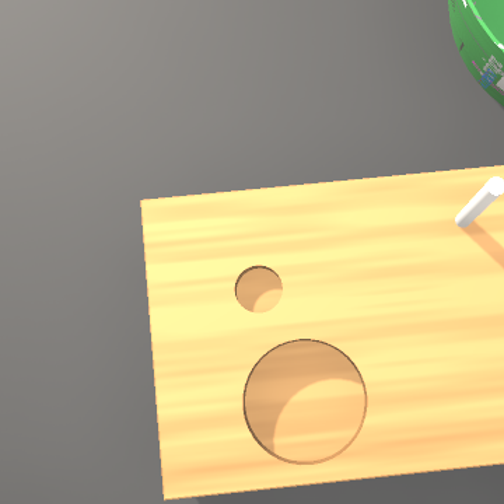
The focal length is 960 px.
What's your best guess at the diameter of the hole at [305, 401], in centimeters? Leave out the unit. 4
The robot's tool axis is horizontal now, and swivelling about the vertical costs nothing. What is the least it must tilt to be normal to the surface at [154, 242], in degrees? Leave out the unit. 90
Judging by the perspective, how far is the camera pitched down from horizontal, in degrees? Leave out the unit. 82
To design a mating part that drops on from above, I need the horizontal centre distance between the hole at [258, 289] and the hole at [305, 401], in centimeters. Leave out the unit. 4
